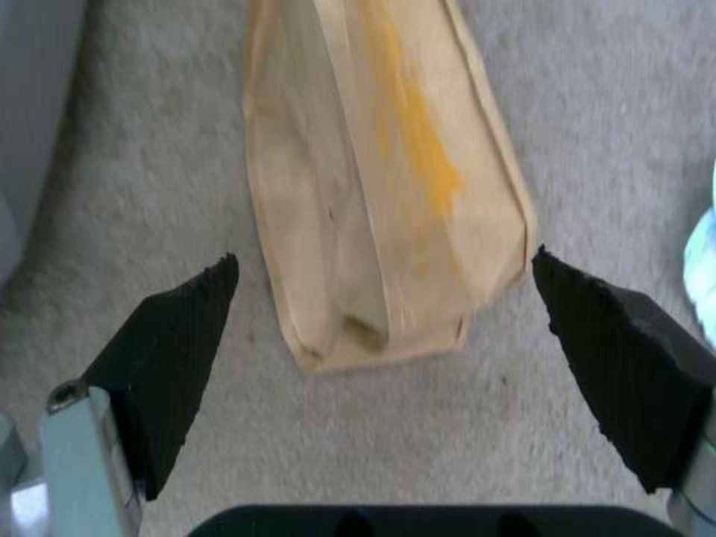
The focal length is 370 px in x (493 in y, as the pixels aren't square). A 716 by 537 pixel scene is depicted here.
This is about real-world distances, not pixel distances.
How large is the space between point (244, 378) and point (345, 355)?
5.3 cm

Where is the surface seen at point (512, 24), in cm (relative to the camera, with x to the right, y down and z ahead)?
(9.6, -11.5, 22.7)

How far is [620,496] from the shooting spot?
0.201m

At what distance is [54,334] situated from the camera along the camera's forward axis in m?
0.178

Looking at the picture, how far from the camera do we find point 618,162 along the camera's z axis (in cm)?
22.4

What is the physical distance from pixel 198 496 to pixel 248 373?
4.9 cm

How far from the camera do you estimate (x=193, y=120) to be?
0.652ft

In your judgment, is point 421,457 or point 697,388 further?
point 421,457

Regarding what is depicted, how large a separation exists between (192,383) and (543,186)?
205mm

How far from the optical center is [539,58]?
227 millimetres

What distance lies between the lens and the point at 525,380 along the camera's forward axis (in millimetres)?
201

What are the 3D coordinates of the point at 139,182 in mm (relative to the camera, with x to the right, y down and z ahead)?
(-117, -35, 192)

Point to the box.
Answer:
[374, 186]

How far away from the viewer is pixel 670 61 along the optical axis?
0.236m

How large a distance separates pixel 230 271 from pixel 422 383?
117 mm

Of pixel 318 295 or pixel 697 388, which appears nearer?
pixel 697 388

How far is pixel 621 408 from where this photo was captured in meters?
0.087
